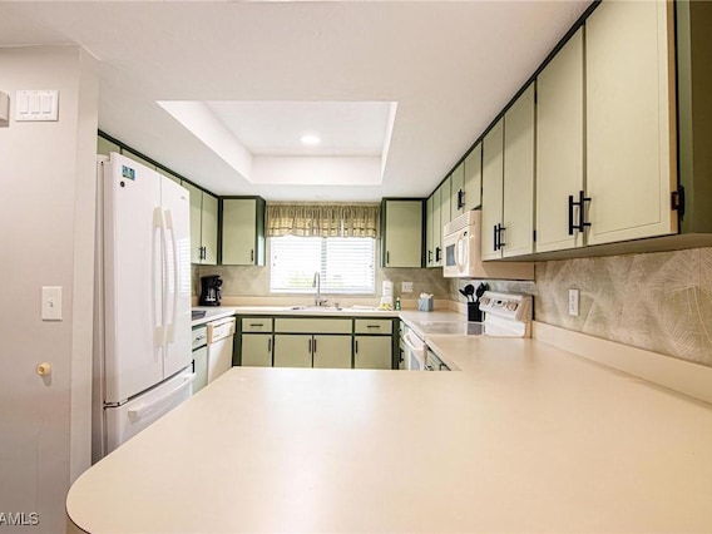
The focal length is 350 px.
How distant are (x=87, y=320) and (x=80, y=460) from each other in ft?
1.79

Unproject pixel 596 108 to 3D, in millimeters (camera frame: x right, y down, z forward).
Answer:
(732, -484, 1089)

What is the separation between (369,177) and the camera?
3429 millimetres

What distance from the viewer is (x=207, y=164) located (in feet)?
9.27

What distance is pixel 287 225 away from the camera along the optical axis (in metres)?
4.12

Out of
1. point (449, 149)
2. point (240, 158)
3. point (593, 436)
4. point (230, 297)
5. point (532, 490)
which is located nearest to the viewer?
point (532, 490)

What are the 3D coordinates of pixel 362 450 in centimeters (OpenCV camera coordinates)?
(1, 36, 70)

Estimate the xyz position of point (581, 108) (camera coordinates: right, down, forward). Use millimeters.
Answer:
(734, -518, 1164)

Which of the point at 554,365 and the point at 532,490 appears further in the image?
the point at 554,365

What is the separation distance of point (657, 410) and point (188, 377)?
6.86 ft

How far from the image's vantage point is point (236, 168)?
3.00 metres

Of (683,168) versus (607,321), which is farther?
(607,321)

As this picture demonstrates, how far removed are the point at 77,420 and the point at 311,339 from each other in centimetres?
227

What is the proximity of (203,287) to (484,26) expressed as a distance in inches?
144

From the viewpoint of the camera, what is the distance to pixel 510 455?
69 cm

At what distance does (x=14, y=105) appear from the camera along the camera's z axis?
1.39 meters

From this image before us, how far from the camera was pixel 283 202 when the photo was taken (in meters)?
4.17

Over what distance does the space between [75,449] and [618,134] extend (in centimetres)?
214

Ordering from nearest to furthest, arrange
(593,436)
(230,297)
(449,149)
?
1. (593,436)
2. (449,149)
3. (230,297)

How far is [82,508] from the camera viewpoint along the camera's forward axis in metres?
0.52

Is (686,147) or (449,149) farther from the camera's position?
(449,149)

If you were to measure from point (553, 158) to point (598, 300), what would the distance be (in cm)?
67

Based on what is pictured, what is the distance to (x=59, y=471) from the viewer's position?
1.34m
